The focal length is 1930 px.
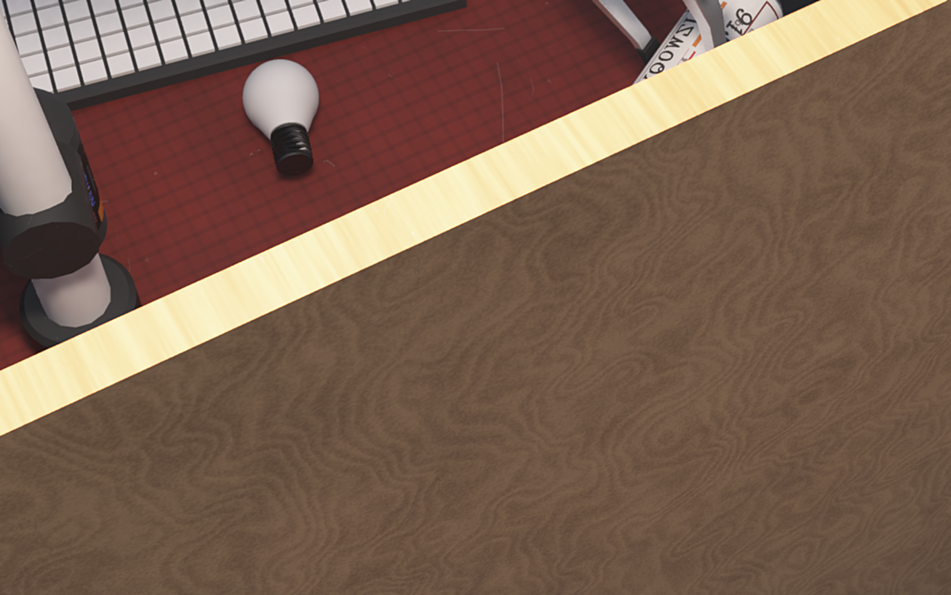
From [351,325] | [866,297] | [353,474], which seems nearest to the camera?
[351,325]

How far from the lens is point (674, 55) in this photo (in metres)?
1.191

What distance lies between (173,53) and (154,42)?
0.018 metres

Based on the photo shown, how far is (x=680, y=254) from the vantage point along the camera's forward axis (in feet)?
2.244

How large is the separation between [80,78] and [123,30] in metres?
0.049

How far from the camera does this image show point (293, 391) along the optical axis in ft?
2.048

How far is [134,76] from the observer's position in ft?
4.382

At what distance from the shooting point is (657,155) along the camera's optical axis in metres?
0.621

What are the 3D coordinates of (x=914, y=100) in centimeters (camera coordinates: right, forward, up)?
(15.4, 68.0, 6.9)

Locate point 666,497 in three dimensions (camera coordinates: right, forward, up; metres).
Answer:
(0.085, 0.864, -0.089)

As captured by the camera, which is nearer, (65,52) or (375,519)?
(375,519)

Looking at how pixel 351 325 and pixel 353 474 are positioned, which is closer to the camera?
pixel 351 325

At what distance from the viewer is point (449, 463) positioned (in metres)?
0.725

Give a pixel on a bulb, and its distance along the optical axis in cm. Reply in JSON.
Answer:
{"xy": [283, 111], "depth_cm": 128.2}

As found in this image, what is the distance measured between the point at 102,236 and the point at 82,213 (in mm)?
169

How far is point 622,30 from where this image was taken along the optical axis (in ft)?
3.960

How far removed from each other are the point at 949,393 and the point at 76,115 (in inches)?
26.15

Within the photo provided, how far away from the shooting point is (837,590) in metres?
1.117
